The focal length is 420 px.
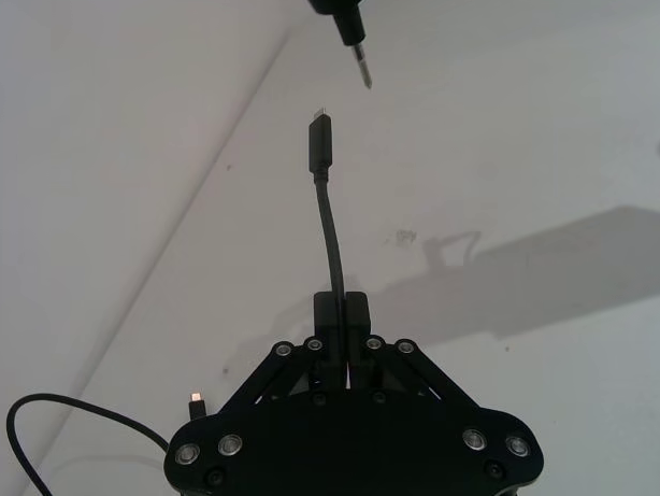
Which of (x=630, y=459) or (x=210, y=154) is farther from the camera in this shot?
(x=210, y=154)

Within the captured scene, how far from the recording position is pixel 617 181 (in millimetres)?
320

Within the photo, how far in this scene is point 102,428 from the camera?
334mm

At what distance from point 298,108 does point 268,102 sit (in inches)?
2.44

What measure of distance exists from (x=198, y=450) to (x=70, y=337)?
37.0 cm

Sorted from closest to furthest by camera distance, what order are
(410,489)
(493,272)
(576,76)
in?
(410,489) < (493,272) < (576,76)

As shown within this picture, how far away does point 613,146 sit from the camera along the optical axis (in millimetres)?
344

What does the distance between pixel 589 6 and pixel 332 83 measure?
1.041 feet

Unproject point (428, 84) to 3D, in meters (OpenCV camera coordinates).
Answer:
(0.115, -0.191, 0.494)

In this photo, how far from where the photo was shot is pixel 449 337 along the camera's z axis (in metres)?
0.277

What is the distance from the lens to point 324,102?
1.779ft

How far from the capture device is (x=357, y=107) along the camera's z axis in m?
0.509

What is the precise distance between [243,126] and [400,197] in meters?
0.288

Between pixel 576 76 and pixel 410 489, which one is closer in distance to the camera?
pixel 410 489

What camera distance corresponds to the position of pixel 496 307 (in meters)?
0.281

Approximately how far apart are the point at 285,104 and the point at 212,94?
9.7 centimetres

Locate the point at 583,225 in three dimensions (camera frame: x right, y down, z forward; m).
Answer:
(0.181, -0.016, 0.303)

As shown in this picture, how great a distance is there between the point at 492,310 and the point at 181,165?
393mm

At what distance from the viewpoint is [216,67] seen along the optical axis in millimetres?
557

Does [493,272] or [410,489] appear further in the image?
[493,272]

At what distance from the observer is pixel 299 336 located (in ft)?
1.041

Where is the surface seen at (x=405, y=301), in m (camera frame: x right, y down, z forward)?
(0.054, 0.039, 0.305)

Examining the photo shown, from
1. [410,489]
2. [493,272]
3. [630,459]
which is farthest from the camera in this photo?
[493,272]
